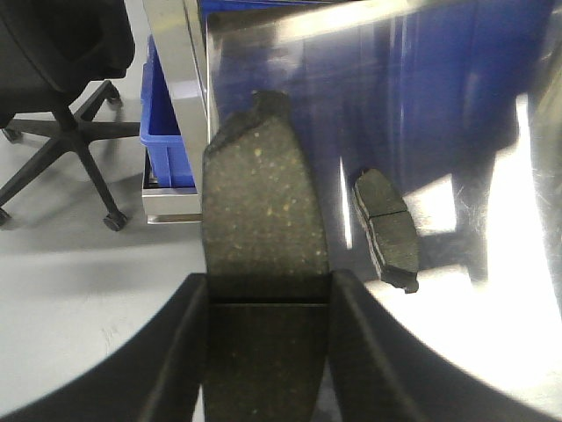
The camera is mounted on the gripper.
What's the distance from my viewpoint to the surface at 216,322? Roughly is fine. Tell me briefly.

Close to 113 mm.

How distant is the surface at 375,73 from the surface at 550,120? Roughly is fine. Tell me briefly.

Around 176 mm.

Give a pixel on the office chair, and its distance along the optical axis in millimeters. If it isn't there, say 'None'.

61,79, 936 mm

